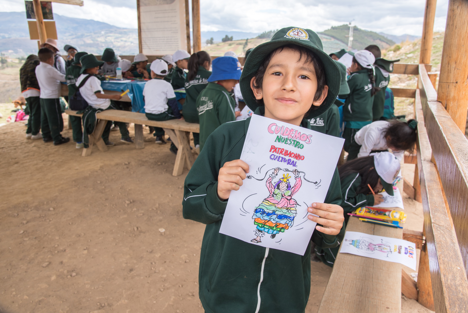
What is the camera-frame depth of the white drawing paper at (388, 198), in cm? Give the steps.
Edges: (373, 205), (403, 205)
True size across the view ~ 26.1 cm
Apparent size = 403 - 373 = 30 px
Focal length ~ 290 px
Distance from the camera = focal length * true size / apparent size = 290 * 26.1 / 30 = 252.3 cm
